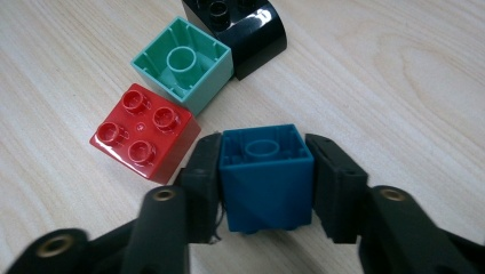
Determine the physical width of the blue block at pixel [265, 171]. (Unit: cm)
I'd say 2.9 cm.
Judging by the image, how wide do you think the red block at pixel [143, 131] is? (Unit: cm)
I'd say 3.5 cm.
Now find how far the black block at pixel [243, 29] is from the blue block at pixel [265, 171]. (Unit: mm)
~73 mm
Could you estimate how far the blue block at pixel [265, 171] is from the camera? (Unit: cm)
Maybe 7.7 cm.
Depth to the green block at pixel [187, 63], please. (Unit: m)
Depth: 0.114 m.
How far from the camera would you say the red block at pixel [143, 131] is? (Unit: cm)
Depth: 10.2 cm.
